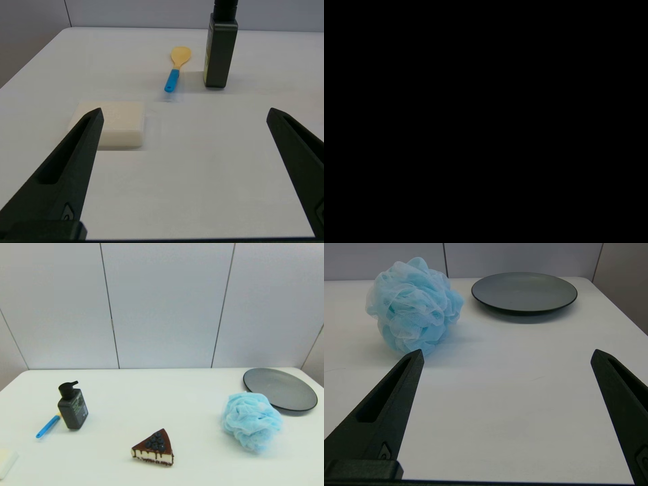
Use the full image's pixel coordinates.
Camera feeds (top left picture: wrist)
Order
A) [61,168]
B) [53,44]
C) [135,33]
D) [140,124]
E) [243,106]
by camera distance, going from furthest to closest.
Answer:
[135,33] → [53,44] → [243,106] → [140,124] → [61,168]

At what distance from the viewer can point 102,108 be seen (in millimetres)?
272

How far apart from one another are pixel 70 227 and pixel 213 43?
302mm

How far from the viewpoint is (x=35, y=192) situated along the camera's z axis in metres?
0.070

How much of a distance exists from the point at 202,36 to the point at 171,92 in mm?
269

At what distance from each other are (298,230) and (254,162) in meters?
0.078

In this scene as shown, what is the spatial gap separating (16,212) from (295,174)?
104 mm

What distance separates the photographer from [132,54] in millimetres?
463

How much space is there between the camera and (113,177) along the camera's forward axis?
227mm

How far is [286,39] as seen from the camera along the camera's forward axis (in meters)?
0.536

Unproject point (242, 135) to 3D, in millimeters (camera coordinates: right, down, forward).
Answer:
(102, 18, 272)

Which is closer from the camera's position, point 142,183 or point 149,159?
point 142,183

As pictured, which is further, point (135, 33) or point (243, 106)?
point (135, 33)

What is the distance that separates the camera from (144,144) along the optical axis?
0.866 feet

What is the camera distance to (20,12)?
579mm

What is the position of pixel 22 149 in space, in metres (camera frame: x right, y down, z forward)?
(-0.163, 0.033, 0.260)

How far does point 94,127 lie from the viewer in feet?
0.350
